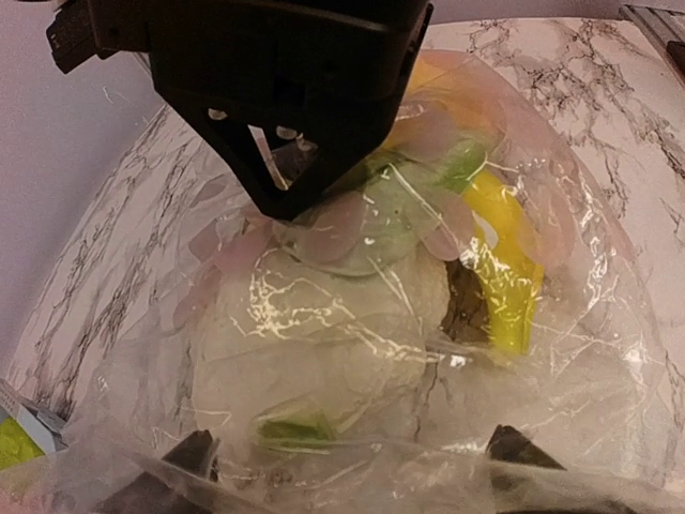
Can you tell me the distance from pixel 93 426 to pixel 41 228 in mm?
348

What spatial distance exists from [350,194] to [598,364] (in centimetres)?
13.3

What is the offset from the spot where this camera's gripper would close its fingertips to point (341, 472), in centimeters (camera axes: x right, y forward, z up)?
(-0.4, 5.0, -3.9)

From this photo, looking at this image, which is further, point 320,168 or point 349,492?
point 349,492

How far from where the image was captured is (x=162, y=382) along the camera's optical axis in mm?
213

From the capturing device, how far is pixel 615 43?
244 mm

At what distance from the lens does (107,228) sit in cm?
36.4

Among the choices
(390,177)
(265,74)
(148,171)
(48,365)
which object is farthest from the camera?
(148,171)

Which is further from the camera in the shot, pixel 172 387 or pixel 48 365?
pixel 48 365

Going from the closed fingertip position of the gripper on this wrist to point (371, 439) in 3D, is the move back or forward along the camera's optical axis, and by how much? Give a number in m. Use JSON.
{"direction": "forward", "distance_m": 0.052}

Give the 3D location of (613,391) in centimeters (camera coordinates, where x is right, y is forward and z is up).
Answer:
(11.7, 12.4, -5.6)

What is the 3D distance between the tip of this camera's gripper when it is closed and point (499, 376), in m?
0.087

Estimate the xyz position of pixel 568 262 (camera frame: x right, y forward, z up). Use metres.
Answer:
(0.113, 0.163, 0.001)

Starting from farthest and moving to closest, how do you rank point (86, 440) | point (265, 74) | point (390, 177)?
1. point (86, 440)
2. point (390, 177)
3. point (265, 74)

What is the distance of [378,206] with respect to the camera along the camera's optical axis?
12.9 centimetres

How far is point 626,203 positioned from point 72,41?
0.893ft

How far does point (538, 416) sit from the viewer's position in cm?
13.3

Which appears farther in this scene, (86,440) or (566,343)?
(86,440)

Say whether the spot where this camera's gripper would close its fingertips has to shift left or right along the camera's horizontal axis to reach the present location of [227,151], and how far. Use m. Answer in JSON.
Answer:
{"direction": "left", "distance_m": 0.040}

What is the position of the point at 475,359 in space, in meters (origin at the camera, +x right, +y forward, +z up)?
(0.059, 0.157, -0.044)

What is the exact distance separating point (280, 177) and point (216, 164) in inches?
8.52

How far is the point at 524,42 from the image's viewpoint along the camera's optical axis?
284mm

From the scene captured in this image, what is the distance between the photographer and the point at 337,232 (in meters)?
0.132

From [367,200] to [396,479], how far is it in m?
0.115

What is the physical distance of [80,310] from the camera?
29.9 cm

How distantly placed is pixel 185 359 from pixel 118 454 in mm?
91

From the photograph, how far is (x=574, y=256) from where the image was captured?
0.164 meters
